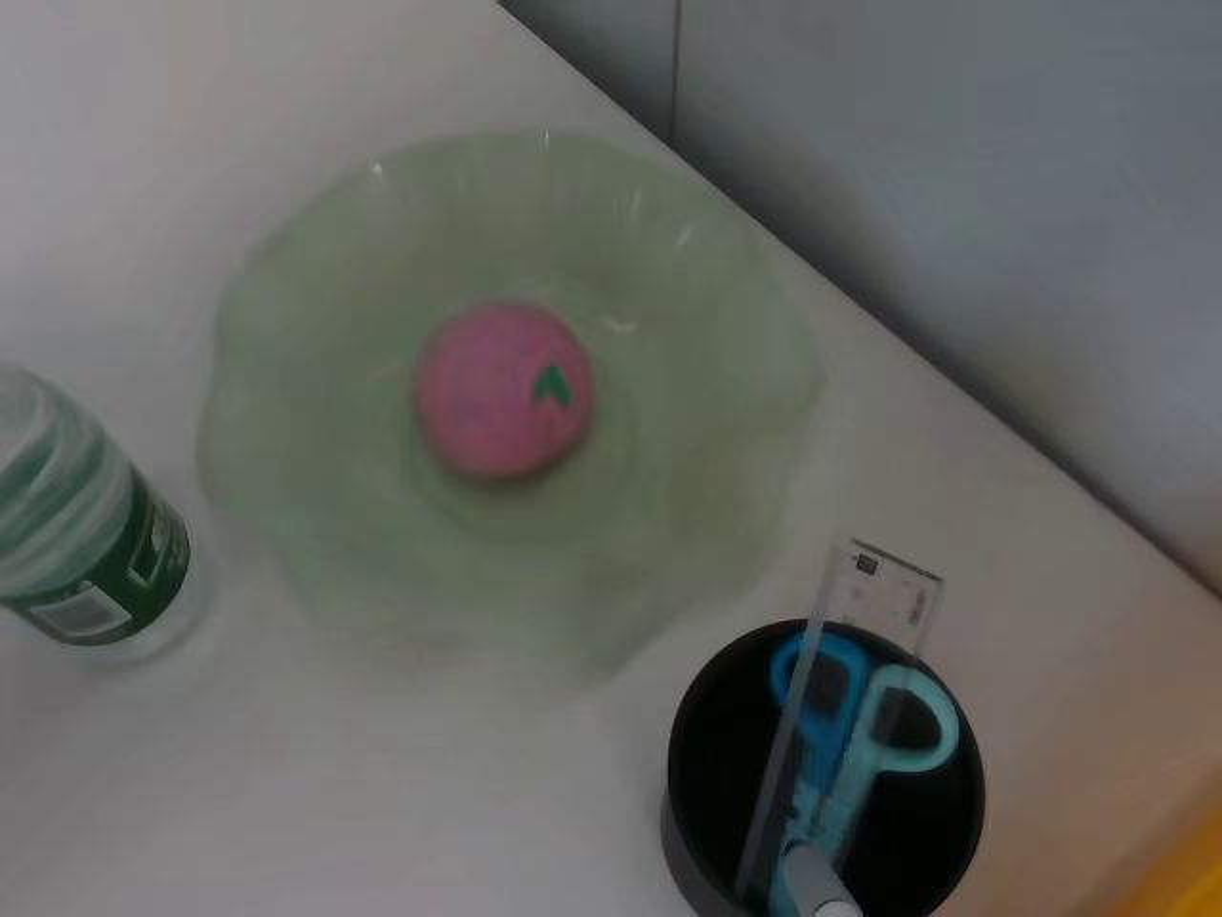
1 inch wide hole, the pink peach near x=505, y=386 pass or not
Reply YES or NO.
NO
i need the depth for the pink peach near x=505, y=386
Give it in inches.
Roughly 16.0 inches.
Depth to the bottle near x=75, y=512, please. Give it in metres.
It's roughly 0.336 metres from the lens.
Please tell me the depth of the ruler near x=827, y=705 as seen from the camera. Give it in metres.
About 0.318 metres.
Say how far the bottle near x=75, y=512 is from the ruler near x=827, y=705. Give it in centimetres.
approx 22.1 centimetres
